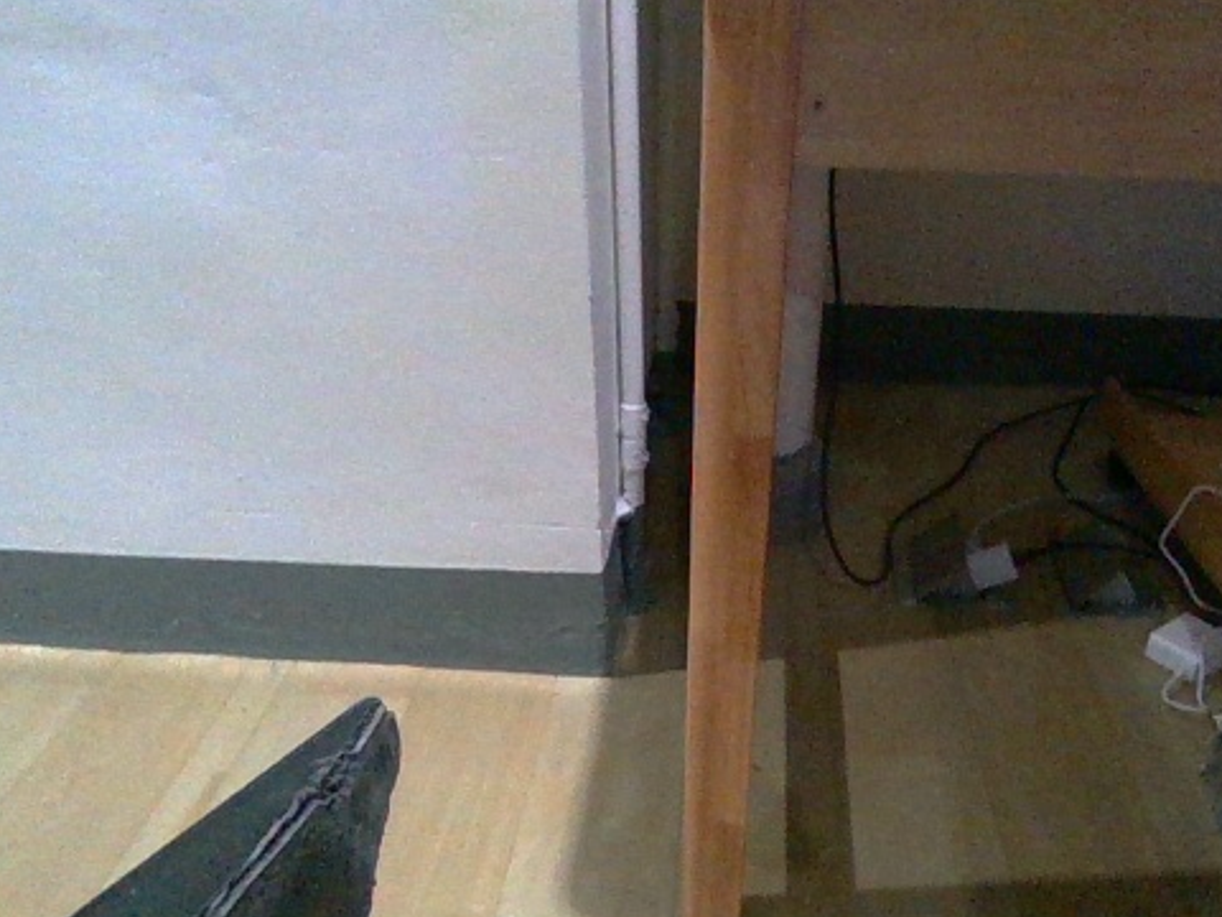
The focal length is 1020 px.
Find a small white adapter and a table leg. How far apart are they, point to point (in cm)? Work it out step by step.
Small white adapter: pixel (1190, 645), depth ≈ 98.6 cm
Table leg: pixel (747, 413), depth ≈ 45.7 cm
Difference across the image ≈ 48.1 cm
Depth difference = 98.6 − 45.7 = 52.9 cm
Straight-line distance = √(difference across the image² + depth difference²) = √(48.1² + 52.9²) = 71.5 cm
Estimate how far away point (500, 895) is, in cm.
72.1
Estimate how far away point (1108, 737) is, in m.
0.88
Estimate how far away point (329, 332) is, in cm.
72.6
